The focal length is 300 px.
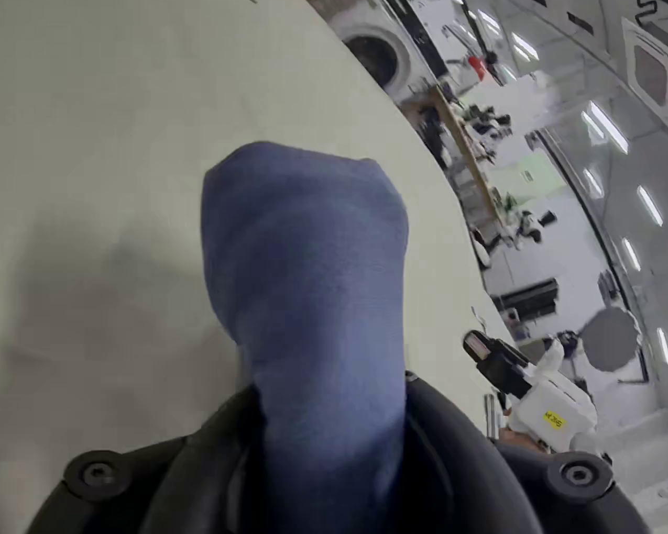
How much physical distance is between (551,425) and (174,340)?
0.407 metres

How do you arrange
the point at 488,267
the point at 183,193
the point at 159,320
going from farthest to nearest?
the point at 488,267, the point at 183,193, the point at 159,320

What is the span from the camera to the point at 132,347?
0.142 metres

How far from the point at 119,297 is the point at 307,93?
0.401 metres

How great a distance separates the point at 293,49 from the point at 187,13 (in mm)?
244

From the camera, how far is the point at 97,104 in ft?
0.455

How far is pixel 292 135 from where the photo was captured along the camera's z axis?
33.7cm

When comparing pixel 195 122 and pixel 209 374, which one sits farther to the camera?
pixel 195 122

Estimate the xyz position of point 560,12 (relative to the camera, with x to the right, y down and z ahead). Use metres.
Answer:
(6.199, -6.551, 4.321)

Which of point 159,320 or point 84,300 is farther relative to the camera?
point 159,320

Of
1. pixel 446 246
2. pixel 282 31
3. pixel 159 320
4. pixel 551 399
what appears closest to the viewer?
pixel 159 320

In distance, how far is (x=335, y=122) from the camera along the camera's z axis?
46.2 cm

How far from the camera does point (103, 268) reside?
137mm

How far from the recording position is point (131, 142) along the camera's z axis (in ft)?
0.531

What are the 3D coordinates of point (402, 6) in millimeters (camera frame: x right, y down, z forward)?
(316, -1173, 976)

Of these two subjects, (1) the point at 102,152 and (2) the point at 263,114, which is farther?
(2) the point at 263,114

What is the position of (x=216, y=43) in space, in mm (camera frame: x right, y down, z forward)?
(-136, -248, 254)

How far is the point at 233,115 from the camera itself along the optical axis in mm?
257

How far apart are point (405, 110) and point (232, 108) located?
64.04 inches

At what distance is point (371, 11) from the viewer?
39.72 inches

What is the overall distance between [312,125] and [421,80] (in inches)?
51.85

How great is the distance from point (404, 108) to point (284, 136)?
5.089ft

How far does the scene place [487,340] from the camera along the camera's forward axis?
1.255 feet
